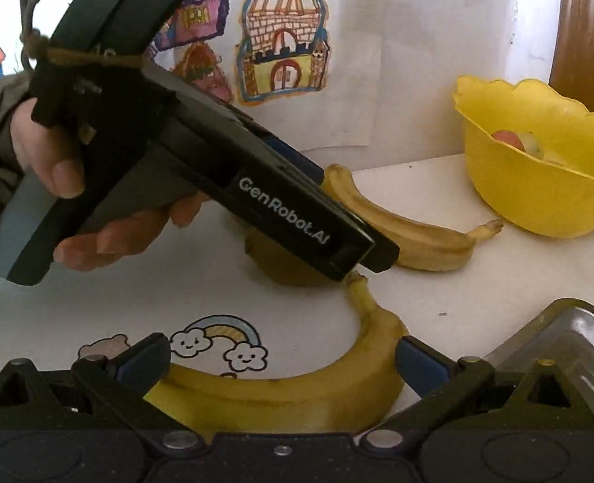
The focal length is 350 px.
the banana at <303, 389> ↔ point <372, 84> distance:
0.272 meters
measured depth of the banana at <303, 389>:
0.134 meters
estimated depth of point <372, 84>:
0.297 meters
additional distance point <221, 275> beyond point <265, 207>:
0.101 meters
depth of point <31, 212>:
0.127 meters
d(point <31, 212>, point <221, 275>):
0.128 meters
